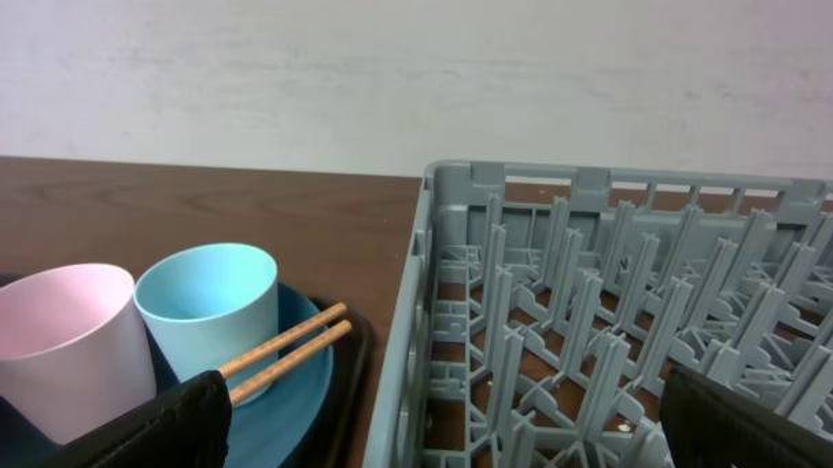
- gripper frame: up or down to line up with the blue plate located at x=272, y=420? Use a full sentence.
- In the tool frame, pointing straight at the blue plate located at x=272, y=420 requires the gripper to move down.
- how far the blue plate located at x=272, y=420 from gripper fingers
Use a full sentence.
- From the fingertips, the distance to the blue plate located at x=272, y=420 comes to 216 mm.
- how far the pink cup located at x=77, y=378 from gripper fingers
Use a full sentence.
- From the fingertips, the distance to the pink cup located at x=77, y=378 comes to 216 mm.
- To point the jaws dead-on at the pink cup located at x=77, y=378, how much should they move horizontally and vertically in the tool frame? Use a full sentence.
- In the gripper frame, pointing the fingers straight at the pink cup located at x=77, y=378 calls for a shift of 177 mm left and 79 mm down.
